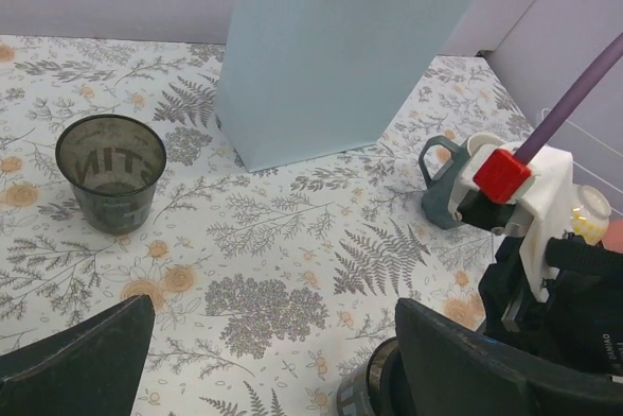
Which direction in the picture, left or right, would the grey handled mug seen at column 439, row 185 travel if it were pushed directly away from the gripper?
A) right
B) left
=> A
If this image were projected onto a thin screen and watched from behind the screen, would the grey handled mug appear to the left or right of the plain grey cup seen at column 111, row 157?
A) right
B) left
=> B
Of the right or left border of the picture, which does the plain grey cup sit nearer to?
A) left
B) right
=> A
